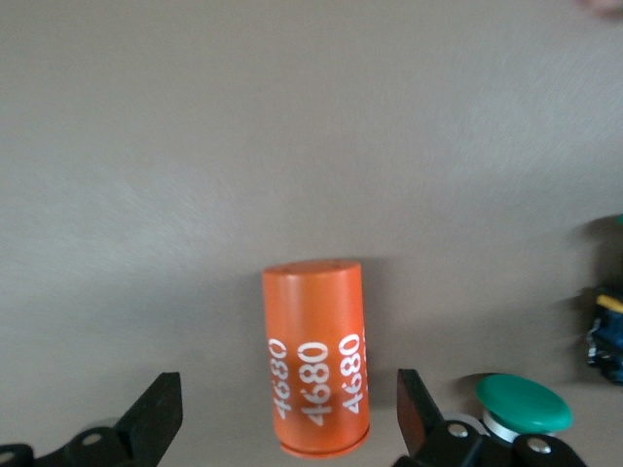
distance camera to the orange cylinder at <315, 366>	0.160 meters
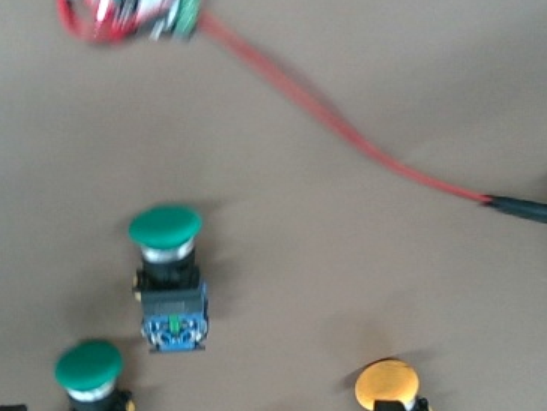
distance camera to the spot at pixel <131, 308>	0.344 meters
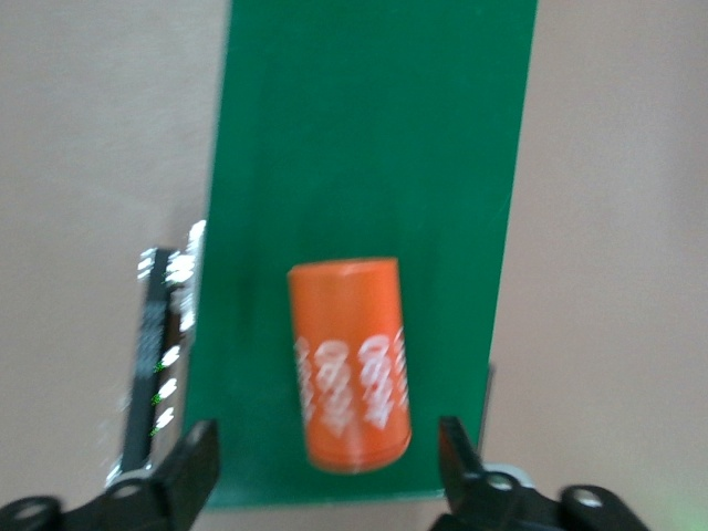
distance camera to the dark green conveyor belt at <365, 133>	0.201 meters
